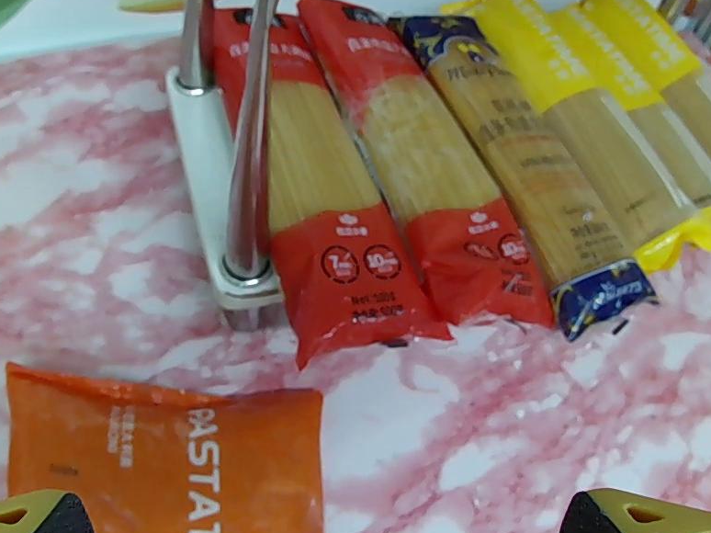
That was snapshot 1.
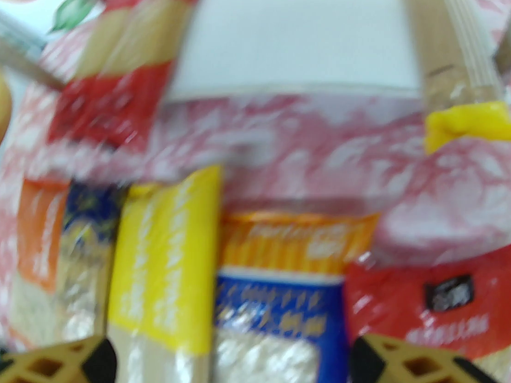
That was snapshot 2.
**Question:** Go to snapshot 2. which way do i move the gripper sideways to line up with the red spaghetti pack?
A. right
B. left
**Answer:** B. left

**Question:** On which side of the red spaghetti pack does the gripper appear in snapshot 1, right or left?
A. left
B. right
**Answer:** A. left

